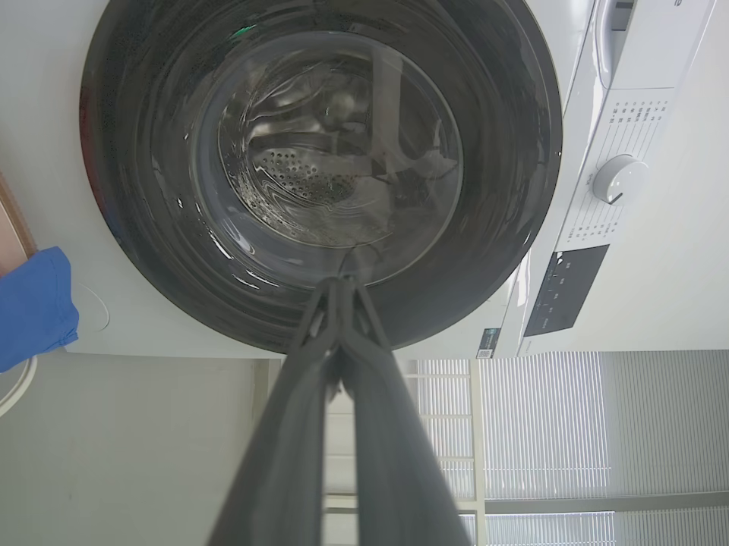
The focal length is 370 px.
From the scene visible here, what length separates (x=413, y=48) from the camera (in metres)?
0.340

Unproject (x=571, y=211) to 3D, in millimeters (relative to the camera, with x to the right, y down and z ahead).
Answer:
(250, -75, 448)

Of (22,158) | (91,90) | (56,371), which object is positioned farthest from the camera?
(56,371)

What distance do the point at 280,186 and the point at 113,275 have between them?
0.268 metres

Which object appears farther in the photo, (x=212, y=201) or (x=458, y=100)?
(x=212, y=201)

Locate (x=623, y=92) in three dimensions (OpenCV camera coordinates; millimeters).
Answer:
(266, -186, 370)

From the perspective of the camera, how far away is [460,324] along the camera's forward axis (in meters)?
0.548

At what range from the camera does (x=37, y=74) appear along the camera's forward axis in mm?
352

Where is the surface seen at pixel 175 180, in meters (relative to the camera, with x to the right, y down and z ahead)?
(-0.211, -0.104, 0.403)

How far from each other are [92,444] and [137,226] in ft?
1.788

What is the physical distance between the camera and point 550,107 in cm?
34.3

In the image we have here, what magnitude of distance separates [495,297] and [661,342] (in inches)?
14.41

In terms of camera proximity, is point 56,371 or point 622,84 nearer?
point 622,84

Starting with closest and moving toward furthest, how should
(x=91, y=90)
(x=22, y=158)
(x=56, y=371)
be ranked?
(x=91, y=90) < (x=22, y=158) < (x=56, y=371)

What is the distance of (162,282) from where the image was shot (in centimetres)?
45.2

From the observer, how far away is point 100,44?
307 millimetres

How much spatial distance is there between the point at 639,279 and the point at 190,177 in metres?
0.630

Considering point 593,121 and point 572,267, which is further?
point 572,267

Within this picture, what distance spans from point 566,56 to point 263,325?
459 mm

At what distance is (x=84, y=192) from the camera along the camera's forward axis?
0.428 m

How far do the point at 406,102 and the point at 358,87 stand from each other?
0.177ft

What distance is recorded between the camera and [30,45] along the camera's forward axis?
0.336 metres

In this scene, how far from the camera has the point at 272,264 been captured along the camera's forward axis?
506mm
